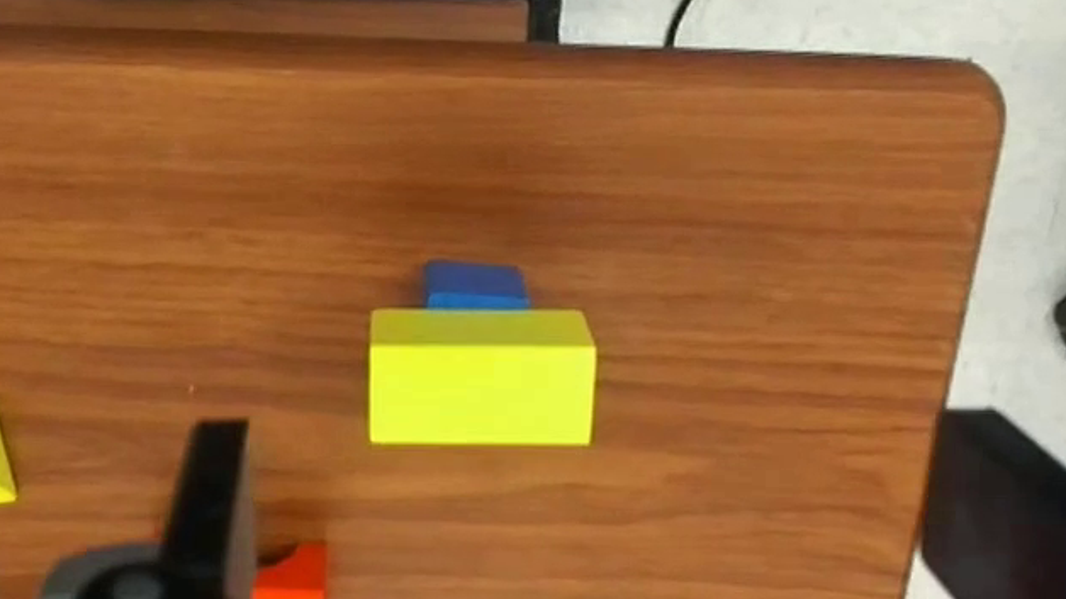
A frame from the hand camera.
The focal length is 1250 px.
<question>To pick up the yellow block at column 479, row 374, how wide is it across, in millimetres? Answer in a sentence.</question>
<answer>The true width of the yellow block at column 479, row 374 is 36 millimetres.</answer>
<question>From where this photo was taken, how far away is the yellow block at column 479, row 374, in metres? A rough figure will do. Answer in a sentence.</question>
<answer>The yellow block at column 479, row 374 has a depth from the camera of 0.33 metres.</answer>
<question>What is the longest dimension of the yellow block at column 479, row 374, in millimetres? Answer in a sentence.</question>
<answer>The real-world length of the yellow block at column 479, row 374 comes to approximately 59 millimetres.</answer>
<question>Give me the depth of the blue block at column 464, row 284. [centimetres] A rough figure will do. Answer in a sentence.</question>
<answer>From the lens, the blue block at column 464, row 284 is about 37 centimetres away.</answer>
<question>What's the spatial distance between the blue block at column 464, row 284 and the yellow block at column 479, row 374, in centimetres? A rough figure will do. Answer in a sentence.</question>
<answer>In the real scene, the blue block at column 464, row 284 and the yellow block at column 479, row 374 are separated by 5 centimetres, point to point.</answer>
